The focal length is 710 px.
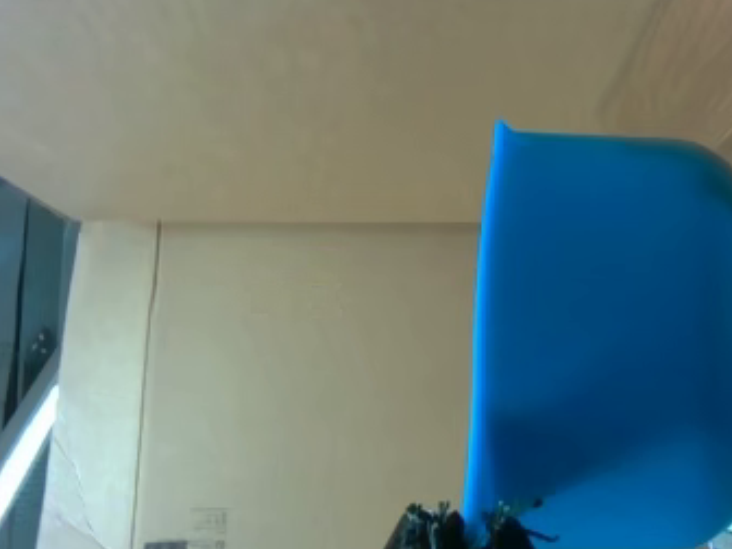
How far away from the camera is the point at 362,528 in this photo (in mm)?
1143

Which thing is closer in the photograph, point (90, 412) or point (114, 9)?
point (114, 9)

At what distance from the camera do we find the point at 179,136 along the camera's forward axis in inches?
33.92

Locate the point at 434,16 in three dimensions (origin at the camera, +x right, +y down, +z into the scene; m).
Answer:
(0.060, -0.220, 0.604)

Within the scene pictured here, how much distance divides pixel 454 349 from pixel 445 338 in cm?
2.3

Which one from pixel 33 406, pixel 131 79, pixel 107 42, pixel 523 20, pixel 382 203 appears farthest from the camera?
pixel 33 406

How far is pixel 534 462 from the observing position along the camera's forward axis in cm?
9.6

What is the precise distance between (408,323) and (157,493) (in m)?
0.476

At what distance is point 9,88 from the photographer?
763 millimetres

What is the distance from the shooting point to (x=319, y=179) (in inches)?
39.26

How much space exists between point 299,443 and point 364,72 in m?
0.665

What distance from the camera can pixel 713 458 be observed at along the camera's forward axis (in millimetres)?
95

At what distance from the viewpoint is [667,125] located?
54.6cm

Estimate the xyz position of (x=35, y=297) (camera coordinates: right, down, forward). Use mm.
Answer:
(-1367, 99, 3221)

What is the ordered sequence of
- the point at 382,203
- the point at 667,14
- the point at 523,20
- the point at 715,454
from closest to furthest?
the point at 715,454 < the point at 667,14 < the point at 523,20 < the point at 382,203

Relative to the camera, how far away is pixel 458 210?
1.117 m

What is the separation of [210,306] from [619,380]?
3.711 feet

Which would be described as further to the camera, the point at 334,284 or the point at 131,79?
the point at 334,284

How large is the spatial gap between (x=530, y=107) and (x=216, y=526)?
2.681ft

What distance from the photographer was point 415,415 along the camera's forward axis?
1.159 m

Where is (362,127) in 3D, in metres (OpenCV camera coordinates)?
(-0.001, -0.168, 0.826)

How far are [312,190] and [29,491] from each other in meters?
2.475

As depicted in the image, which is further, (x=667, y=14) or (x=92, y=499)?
(x=92, y=499)
